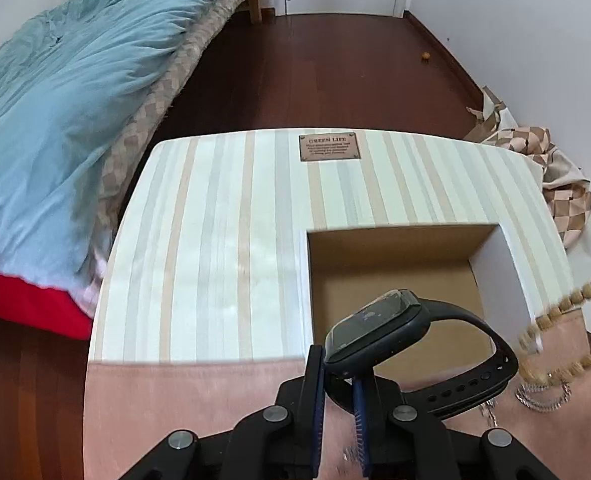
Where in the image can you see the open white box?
[502, 263]

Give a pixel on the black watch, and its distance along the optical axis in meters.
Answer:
(377, 326), 0.094 meters

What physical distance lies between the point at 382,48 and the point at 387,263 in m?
1.663

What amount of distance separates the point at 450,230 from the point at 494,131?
759 mm

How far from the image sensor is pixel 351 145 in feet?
1.252

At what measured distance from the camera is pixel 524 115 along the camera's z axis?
0.836 metres

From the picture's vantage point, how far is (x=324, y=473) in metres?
0.199

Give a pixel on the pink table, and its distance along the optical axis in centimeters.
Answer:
[183,414], 23.1 centimeters

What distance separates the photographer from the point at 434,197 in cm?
33.3

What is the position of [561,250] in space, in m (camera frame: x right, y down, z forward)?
(0.337, 0.002, 0.286)

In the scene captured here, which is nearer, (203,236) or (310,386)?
(310,386)

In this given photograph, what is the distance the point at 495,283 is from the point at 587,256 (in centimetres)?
65.7

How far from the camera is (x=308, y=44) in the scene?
149.0 cm

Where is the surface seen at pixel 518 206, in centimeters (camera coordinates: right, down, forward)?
(28.5, -5.1, 32.2)

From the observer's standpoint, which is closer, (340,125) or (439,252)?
(439,252)

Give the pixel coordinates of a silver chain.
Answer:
(542, 396)

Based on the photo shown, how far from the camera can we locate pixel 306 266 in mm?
219

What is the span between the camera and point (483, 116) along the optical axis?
0.791 meters

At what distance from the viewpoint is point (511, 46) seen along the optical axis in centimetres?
79.6

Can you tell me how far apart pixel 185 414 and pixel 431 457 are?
0.805ft
